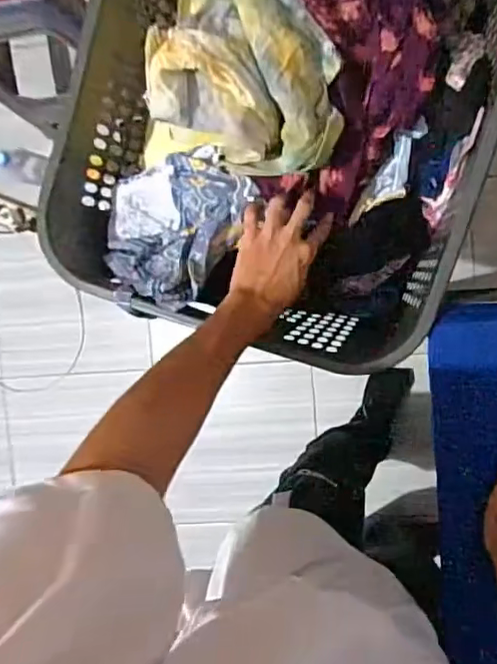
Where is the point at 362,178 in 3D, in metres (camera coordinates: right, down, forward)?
(0.139, -0.180, 0.639)

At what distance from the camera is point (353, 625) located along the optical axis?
0.357 meters

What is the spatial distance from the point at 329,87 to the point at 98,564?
52.1cm

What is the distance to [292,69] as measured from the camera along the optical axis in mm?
564

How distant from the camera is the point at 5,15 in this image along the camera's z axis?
96.5 centimetres

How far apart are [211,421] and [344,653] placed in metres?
0.954

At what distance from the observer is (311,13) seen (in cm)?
58.0

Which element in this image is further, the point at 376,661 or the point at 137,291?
the point at 137,291

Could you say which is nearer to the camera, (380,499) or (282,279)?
(282,279)

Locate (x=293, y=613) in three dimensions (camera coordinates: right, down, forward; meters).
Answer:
(0.033, 0.181, 0.359)

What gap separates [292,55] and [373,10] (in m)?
0.125

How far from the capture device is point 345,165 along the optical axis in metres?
0.622

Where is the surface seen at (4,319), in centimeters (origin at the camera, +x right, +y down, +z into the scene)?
(-60.8, -3.1, 159.1)

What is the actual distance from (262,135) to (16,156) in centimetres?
87.8

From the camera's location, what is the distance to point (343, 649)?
331 millimetres

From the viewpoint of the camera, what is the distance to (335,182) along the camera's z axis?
62.6 cm

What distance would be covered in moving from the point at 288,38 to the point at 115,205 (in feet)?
0.908

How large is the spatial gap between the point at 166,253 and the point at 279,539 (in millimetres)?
334

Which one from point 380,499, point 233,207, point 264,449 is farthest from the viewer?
point 264,449

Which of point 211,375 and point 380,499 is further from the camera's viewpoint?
point 380,499

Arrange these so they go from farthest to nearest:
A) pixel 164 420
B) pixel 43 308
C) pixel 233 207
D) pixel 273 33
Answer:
pixel 43 308
pixel 233 207
pixel 273 33
pixel 164 420

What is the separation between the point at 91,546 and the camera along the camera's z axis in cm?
29.7

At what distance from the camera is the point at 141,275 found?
65.5cm
